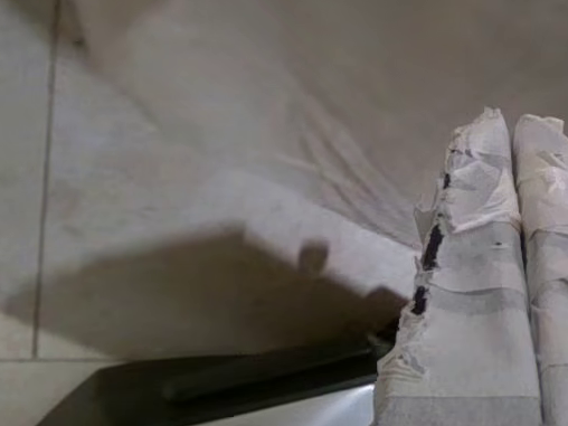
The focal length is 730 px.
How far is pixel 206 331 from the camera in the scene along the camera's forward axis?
0.673 meters

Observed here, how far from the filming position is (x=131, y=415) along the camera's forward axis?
0.458 meters

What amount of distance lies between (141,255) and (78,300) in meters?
0.061

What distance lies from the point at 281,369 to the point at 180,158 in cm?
23.8

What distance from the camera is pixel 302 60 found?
12.16 inches

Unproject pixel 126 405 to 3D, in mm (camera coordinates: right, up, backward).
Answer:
(-91, -117, -478)

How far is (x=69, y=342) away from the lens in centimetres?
65.9

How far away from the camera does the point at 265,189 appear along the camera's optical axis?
64.8cm

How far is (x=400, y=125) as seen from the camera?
1.033ft

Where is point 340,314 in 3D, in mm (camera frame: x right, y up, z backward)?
(55, -95, -686)

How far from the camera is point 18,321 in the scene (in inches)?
25.52

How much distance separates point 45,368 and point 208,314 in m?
0.135

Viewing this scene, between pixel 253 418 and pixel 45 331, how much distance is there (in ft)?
0.928

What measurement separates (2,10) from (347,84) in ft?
1.208

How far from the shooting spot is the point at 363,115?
1.065 feet

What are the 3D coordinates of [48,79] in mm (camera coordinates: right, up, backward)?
(-172, 101, -599)

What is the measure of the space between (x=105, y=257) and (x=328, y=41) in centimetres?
40.8

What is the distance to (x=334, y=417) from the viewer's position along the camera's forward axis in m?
0.432
